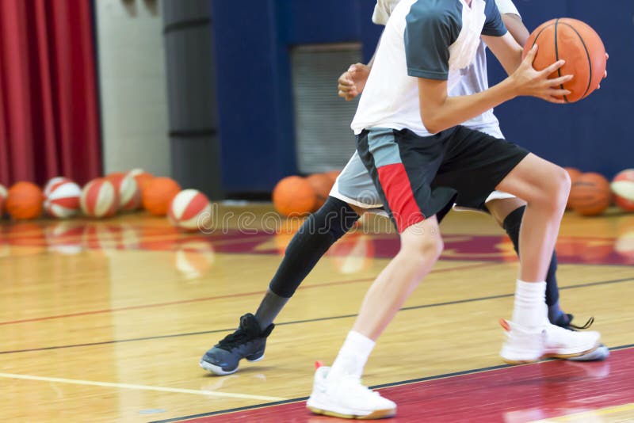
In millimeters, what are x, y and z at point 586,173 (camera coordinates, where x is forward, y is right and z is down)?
(14789, 1942, -271)

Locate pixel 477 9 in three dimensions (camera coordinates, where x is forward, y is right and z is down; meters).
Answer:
(5.22, 0.41, -0.51)

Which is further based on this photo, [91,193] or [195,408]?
[91,193]

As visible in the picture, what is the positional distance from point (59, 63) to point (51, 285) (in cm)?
1073

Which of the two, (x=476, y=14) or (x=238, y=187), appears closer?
(x=476, y=14)

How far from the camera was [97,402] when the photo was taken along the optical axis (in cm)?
536

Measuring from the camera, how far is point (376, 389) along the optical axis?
5387 mm

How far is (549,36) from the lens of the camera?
5074 mm

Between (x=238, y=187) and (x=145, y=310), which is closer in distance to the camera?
(x=145, y=310)

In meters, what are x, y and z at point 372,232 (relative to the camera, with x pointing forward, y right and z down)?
(13.58, 0.36, 0.14)

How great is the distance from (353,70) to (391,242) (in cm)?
619

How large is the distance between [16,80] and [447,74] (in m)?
15.3

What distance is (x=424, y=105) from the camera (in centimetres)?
493

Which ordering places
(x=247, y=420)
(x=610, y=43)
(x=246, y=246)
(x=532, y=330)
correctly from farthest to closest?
(x=610, y=43) → (x=246, y=246) → (x=532, y=330) → (x=247, y=420)

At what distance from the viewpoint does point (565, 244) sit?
448 inches

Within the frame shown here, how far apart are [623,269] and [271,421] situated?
4.69 meters

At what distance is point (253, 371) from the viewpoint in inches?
238

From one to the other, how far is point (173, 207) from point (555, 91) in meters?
9.84

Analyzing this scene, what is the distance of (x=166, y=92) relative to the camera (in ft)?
72.5

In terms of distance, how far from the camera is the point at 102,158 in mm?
21828

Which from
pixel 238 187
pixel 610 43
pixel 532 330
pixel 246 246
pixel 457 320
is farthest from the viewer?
pixel 238 187

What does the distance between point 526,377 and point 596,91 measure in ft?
32.9

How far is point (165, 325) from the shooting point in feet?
25.1
